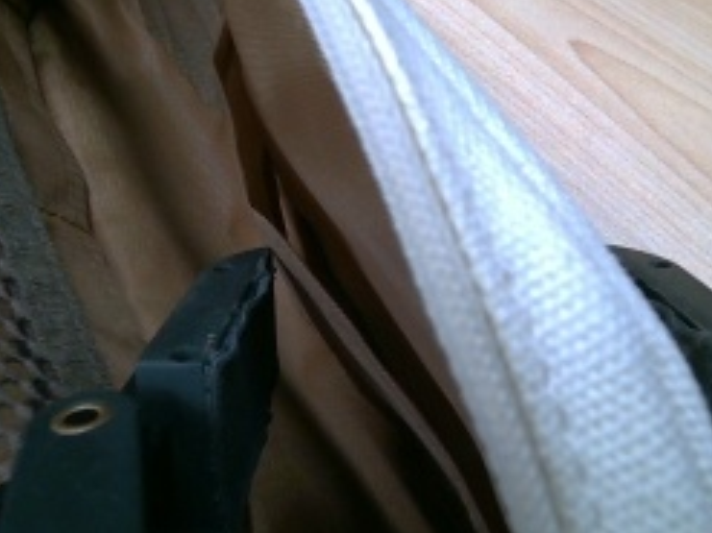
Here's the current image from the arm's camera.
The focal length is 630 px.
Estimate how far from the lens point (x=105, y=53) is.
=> roughly 183 mm
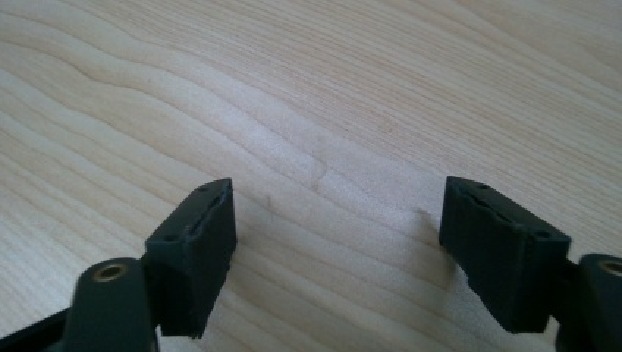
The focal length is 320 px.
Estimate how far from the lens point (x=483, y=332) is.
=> roughly 93 mm
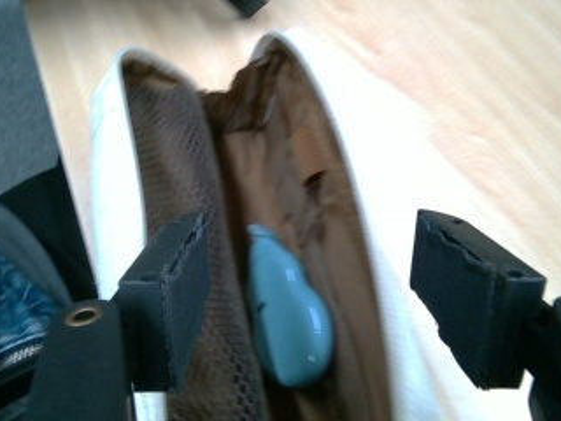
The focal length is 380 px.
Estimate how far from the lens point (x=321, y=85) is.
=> roughly 156 mm
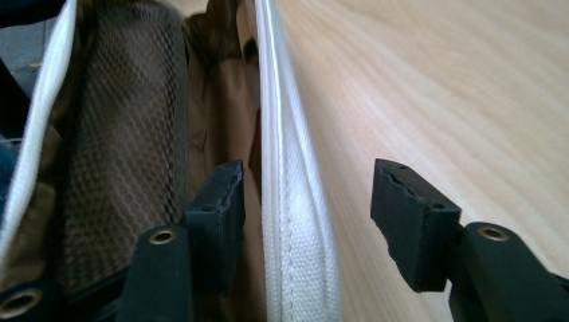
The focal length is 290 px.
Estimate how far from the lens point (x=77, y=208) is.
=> roughly 108 mm
